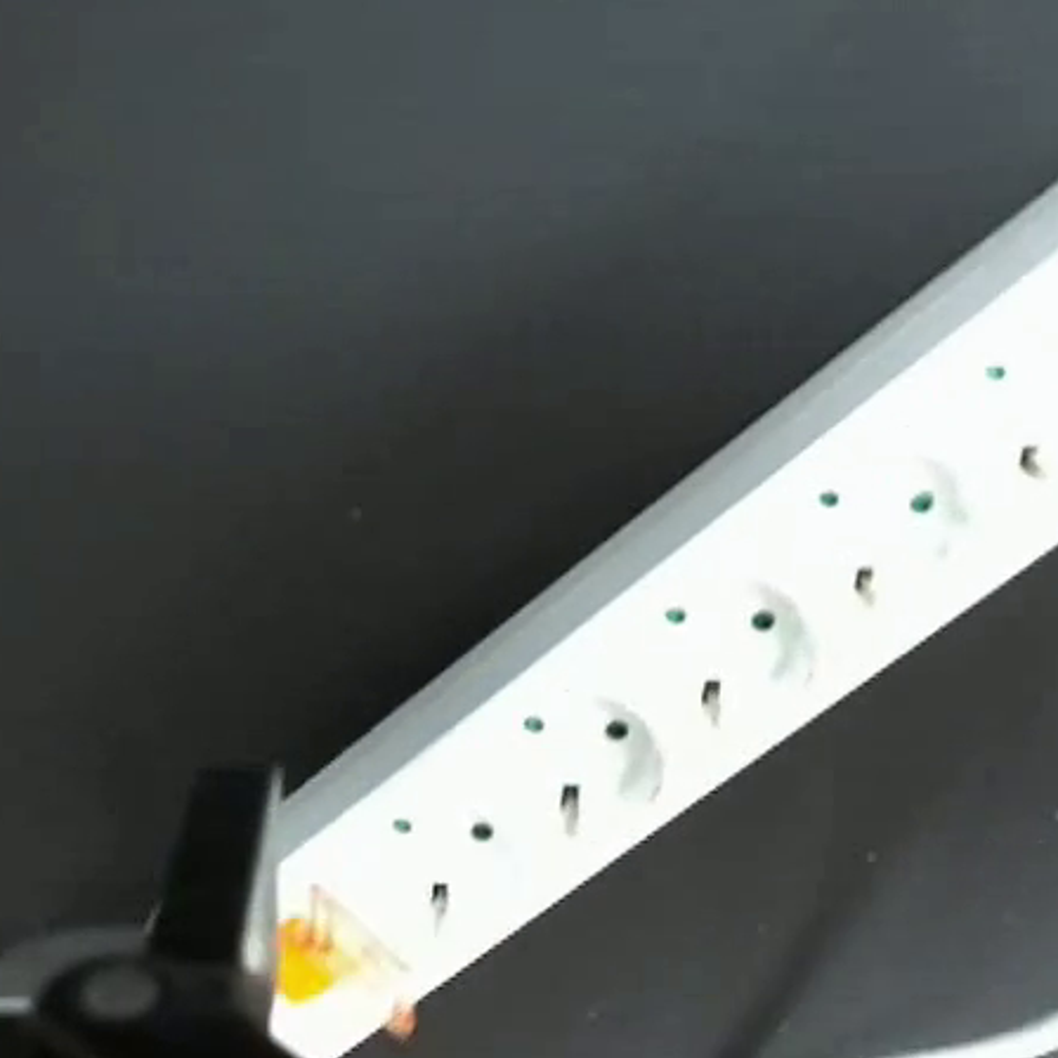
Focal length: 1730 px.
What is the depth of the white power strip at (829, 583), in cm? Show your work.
Physical size ≈ 5.8 cm
Edge pixels: (730, 443), (886, 662)
Size in the image = sqrt((886 - 730)^2 + (662 - 443)^2) = 269 px
Depth = focal length * physical size / size in the image = 1730 * 5.8 / 269 = 37.3 cm
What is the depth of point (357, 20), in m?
0.353
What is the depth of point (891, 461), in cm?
35.5
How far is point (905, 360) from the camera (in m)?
0.347
